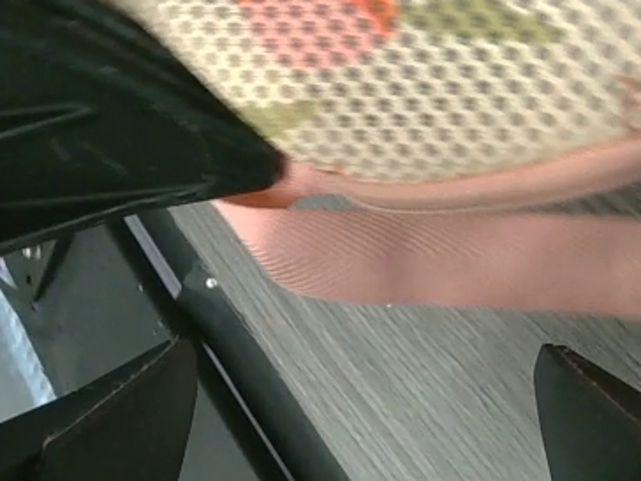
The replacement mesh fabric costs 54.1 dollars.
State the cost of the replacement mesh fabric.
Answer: The replacement mesh fabric costs 54.1 dollars.
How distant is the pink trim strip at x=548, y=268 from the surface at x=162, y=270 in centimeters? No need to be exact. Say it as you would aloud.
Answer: Twenty centimetres
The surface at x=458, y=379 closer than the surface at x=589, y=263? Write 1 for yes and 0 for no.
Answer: 0
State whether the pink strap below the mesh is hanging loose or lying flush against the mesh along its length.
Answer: Hanging loose
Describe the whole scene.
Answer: A close-up shows a cream mesh fabric with a coloured print and a pink edge, with a pink strap looping below it. A dark gripper finger touches the fabric at the left, and more dark parts show at the lower corners. Behind them are a grey streaked surface and some dark bars or framework.
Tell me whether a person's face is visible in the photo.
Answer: No, there is no face in view.
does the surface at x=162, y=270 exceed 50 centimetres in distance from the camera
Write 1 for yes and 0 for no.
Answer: 0
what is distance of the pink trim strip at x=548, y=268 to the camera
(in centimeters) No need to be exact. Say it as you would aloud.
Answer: Seventeen centimetres
